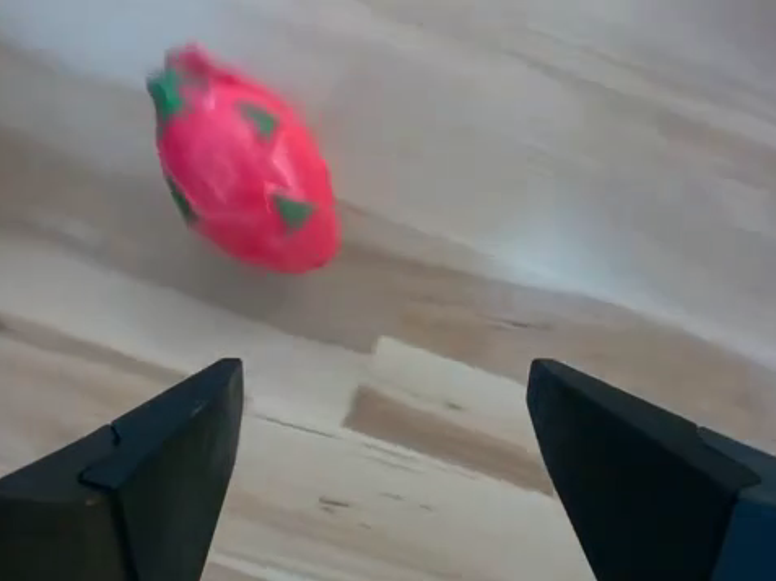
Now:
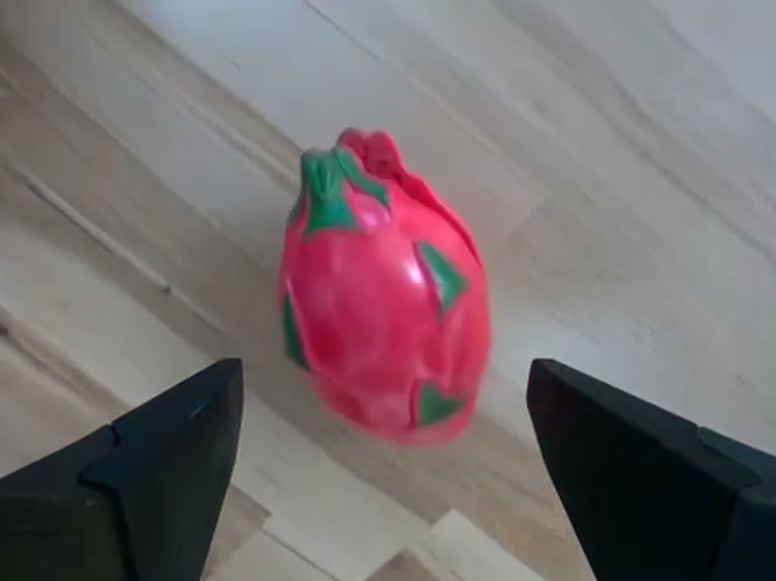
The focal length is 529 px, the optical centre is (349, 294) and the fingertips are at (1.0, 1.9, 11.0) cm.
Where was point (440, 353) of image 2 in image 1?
[276, 170]
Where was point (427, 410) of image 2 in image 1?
[288, 214]
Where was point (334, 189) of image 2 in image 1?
[170, 91]
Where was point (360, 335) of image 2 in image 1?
[218, 173]
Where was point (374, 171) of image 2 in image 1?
[196, 73]
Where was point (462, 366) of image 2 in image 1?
[306, 181]
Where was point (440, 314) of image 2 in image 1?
[264, 143]
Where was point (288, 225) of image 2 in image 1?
[156, 131]
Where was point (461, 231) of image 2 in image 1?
[271, 92]
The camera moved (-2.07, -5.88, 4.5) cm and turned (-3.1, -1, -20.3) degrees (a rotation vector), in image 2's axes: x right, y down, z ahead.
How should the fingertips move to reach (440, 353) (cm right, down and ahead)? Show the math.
Match in image 1: (276, 170)
Lens distortion: small
With the camera's turn undone = (276, 170) rotated by (3.1, 1, 20.3) degrees = (337, 124)
Parallax in y = 124 − 353 = -229 px
Pixels from centre = 124 − 294 = -170 px
Depth = (focal length × move down − pixels from centre × move ahead) ÷ parallax = (529 × (-5.88) − (-170) × 4.5) ÷ (-229) = (-3110.52 − (-765)) ÷ (-229) = -2345.52 ÷ (-229) = 10.2 cm
Right of the camera = (x − centre x) × depth ÷ focal length = (440 − 349) × 10.2 ÷ 529 = 1.8 cm
Down from the camera = (y − centre y) × depth ÷ focal length = (353 − 294) × 10.2 ÷ 529 = 1.1 cm
From the fingertips = (right, down, depth) − fingertips = (1.8, 1.1, 10.2) − (1.0, 1.9, 11.0) = (0.8, -0.8, -0.8) cm
Between the fingers? yes
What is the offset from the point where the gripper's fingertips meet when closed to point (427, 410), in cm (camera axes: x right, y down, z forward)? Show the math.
Match in image 1: (288, 214)
Lens distortion: small
With the camera's turn undone = (288, 214) rotated by (3.1, 1, 20.3) degrees = (333, 170)
Parallax in y = 170 − 410 = -240 px
Pixels from centre = 170 − 294 = -124 px
Depth = (focal length × move down − pixels from centre × move ahead) ÷ parallax = (529 × (-5.88) − (-124) × 4.5) ÷ (-240) = (-3110.52 − (-558)) ÷ (-240) = -2552.52 ÷ (-240) = 10.6 cm
Right of the camera = (x − centre x) × depth ÷ focal length = (427 − 349) × 10.6 ÷ 529 = 1.6 cm
Down from the camera = (y − centre y) × depth ÷ focal length = (410 − 294) × 10.6 ÷ 529 = 2.3 cm
From the fingertips = (right, down, depth) − fingertips = (1.6, 2.3, 10.6) − (1.0, 1.9, 11.0) = (0.6, 0.4, -0.4) cm
Between the fingers? yes
